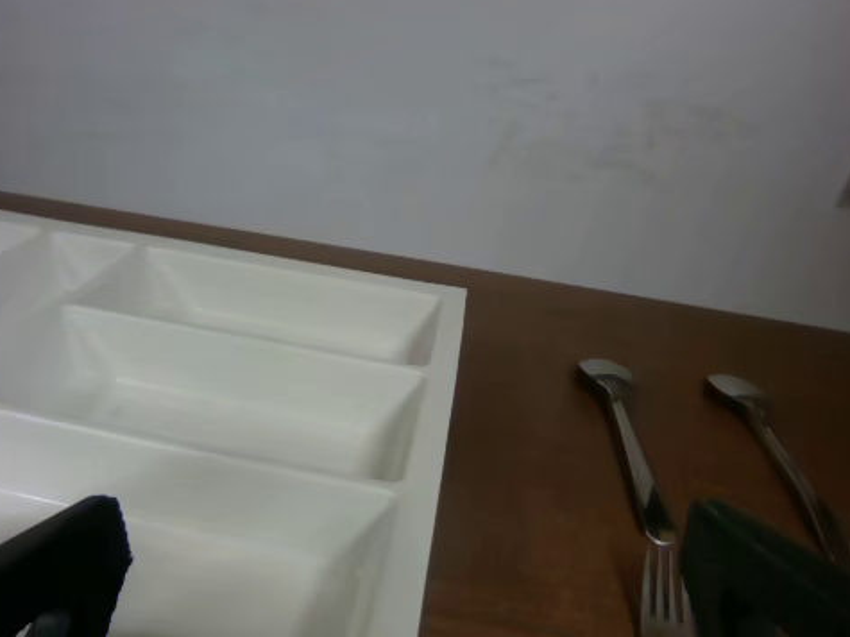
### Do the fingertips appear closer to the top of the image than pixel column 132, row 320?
No.

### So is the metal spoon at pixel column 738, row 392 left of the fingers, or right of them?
Should be right.

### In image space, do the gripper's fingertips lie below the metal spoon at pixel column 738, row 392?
Yes.

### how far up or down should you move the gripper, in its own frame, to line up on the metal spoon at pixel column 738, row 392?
The gripper should go 175 mm down.

